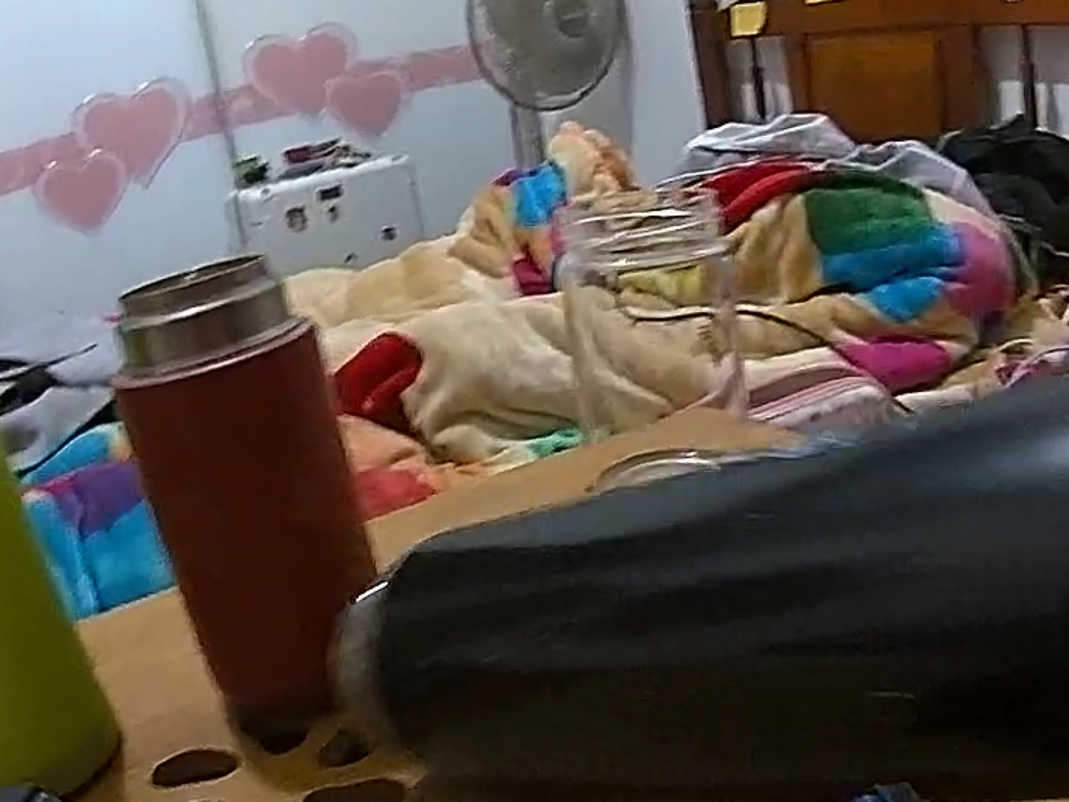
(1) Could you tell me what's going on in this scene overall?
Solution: This looks like a bedroom, seen at a tilt from behind a tan board or table with round holes in it. On or near the board are an open reddish bottle with a metal neck, a clear jar, a yellow-green object and a big dark rounded object. Behind them is a bed heaped with a colourful fluffy blanket, with a fan and a pale wall beyond.
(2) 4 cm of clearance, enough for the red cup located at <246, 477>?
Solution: No
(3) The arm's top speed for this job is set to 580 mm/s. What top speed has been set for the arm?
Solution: The arm's top speed is set to 580 mm/s.
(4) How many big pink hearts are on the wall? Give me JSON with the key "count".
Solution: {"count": 4}
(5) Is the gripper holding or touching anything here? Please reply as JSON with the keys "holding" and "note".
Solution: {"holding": "unclear", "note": "a dark, glossy rounded object fills the lower right, but no gripper fingers can be clearly seen on it"}
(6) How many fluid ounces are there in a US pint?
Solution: 16 US fluid ounces
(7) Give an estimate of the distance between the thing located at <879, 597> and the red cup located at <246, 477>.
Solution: 16.4 cm
